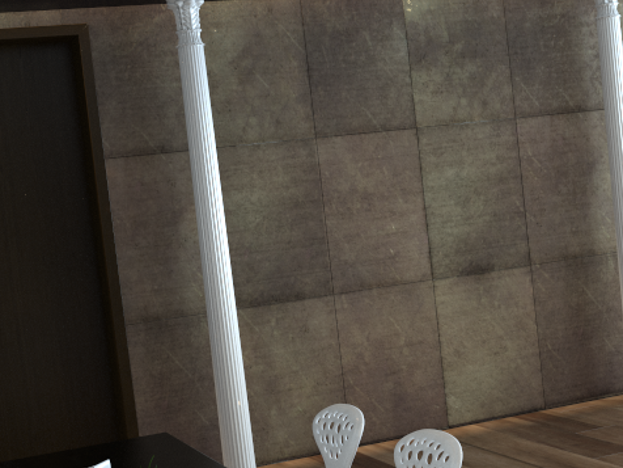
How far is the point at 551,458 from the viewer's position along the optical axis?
6690 millimetres

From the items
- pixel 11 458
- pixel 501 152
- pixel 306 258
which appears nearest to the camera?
pixel 11 458

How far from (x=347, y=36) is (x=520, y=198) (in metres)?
1.64

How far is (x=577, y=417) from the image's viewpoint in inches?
303

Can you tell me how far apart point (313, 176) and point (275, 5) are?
1091 mm

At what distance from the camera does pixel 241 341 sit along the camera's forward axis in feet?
23.6

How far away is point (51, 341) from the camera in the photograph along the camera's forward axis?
6.99m

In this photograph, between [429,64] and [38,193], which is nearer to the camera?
[38,193]

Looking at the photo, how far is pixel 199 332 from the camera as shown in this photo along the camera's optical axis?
710cm

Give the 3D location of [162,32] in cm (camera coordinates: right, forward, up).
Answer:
(-90, 703, 122)

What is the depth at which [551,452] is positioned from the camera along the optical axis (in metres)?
6.81

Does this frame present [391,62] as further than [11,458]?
Yes

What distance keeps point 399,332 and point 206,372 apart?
1341 millimetres

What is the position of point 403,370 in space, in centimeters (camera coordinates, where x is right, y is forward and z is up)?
(60, 762, -89)

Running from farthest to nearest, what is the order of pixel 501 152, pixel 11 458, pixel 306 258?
1. pixel 501 152
2. pixel 306 258
3. pixel 11 458

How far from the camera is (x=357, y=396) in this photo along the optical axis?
750 centimetres

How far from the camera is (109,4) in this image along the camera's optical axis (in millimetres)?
6798

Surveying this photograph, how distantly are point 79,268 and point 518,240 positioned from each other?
298 centimetres

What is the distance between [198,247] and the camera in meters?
7.10

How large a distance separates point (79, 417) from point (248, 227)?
156cm

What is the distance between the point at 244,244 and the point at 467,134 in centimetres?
174

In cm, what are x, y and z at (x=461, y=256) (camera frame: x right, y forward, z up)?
(100, 779, -15)
